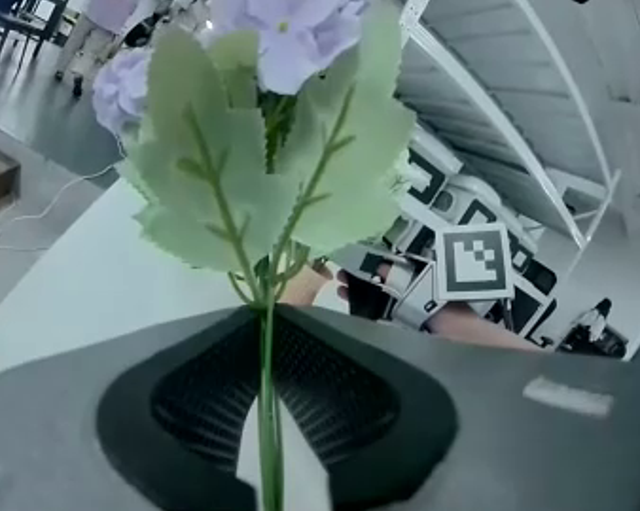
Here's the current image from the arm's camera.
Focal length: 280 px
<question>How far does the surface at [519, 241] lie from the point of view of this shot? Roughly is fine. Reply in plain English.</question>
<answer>152 centimeters, roughly.</answer>
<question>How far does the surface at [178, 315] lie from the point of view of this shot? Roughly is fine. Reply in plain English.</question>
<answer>31 centimeters, roughly.</answer>
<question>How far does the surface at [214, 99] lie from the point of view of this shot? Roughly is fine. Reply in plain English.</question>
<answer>7 centimeters, roughly.</answer>
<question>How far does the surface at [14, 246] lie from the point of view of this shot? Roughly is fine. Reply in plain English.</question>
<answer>85 centimeters, roughly.</answer>
